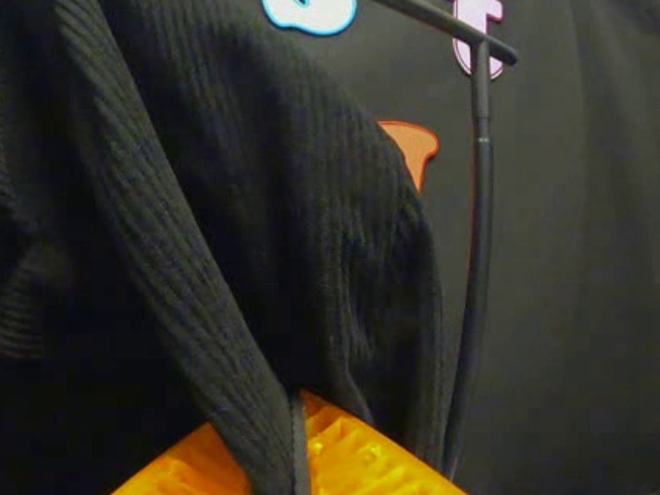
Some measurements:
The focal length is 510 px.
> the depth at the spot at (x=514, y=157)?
108.3 centimetres
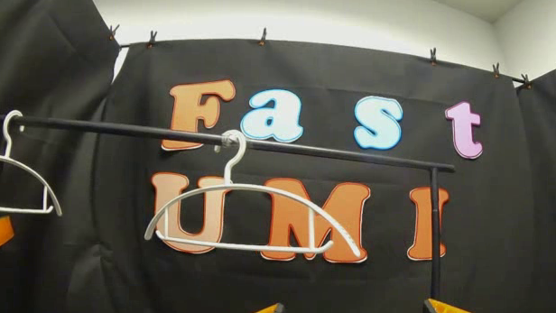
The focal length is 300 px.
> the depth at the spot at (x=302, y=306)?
89.5 centimetres
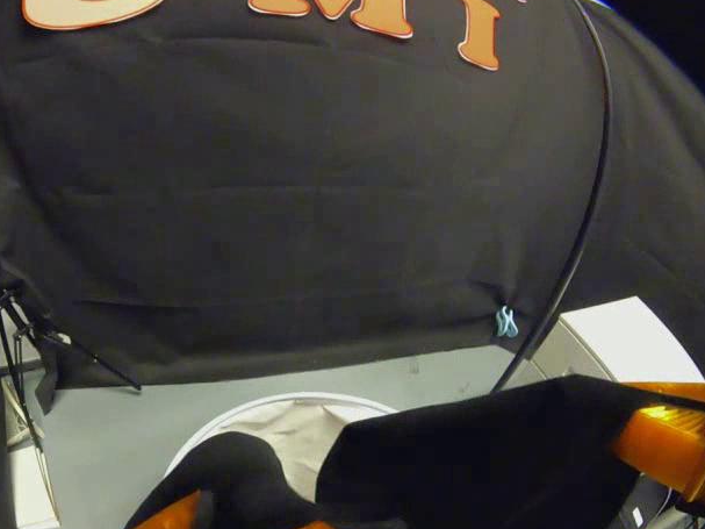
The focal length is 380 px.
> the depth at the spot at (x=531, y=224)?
96.3 centimetres
